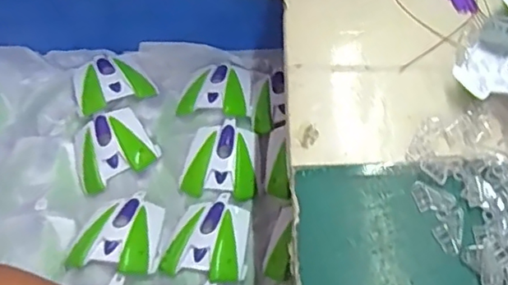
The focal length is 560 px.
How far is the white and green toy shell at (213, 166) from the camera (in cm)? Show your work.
Opposite edges: (234, 122), (235, 199)
Real size ≈ 9.4 cm
Size in pixels = √((235 - 234)² + (199 - 122)²) = 77 px
Distance = focal length · real size / size in pixels = 560 · 9.4 / 77 = 68.4 cm
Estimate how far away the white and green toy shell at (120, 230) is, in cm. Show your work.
Opposite edges: (71, 247), (158, 246)
Real size ≈ 9.8 cm
Size in pixels = √((158 - 71)² + (247 - 246)²) = 87 px
Distance = focal length · real size / size in pixels = 560 · 9.8 / 87 = 63.1 cm
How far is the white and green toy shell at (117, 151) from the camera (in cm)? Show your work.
Opposite edges: (80, 184), (156, 146)
Real size ≈ 10.5 cm
Size in pixels = √((156 - 80)² + (184 - 146)²) = 85 px
Distance = focal length · real size / size in pixels = 560 · 10.5 / 85 = 69.2 cm
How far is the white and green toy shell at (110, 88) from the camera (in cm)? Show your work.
Opposite edges: (79, 111), (155, 87)
Real size ≈ 10.5 cm
Size in pixels = √((155 - 79)² + (111 - 87)²) = 80 px
Distance = focal length · real size / size in pixels = 560 · 10.5 / 80 = 73.5 cm
